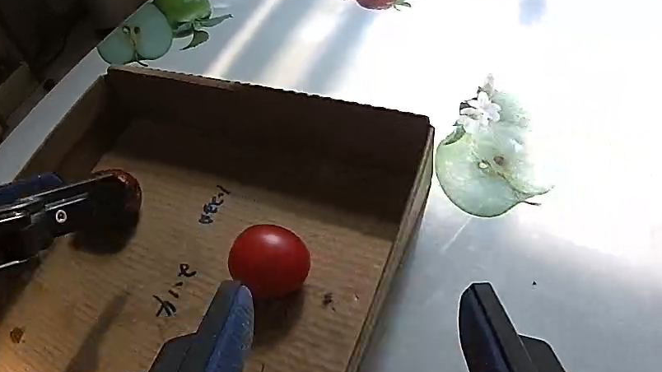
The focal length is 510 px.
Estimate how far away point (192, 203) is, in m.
0.243
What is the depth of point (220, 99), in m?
0.246
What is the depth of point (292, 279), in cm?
19.5
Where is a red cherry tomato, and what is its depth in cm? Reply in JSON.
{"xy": [271, 259], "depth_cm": 19.1}
